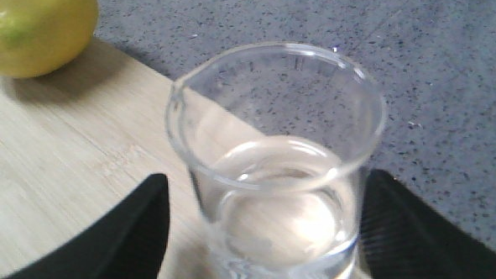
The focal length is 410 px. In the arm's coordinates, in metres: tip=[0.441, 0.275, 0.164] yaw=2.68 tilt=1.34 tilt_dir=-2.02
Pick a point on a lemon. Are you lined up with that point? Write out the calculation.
Lemon: at (49, 9)
Where the gripper would land if it went straight down: (278, 244)
Offset right in the picture ≈ -0.091 m
Offset up in the picture ≈ 0.083 m
Picture right, in the arm's axes = (cos(yaw), sin(yaw)) = (cos(2.68), sin(2.68)) = (-0.895, 0.445)
Picture up, in the arm's axes = (-sin(yaw), cos(yaw)) = (-0.445, -0.895)
Move = offset right · picture right + offset up · picture up = -0.091 · (-0.895, 0.445) + 0.083 · (-0.445, -0.895) = (0.045, -0.115) m
Goal = tip + move = (0.441, 0.275) + (0.045, -0.115) = (0.486, 0.160) m
Length of the move = √(0.045² + (-0.115)²) = 0.123 m
Lined up (within 0.02 m)? 0.123 ≥ 0.02, so no
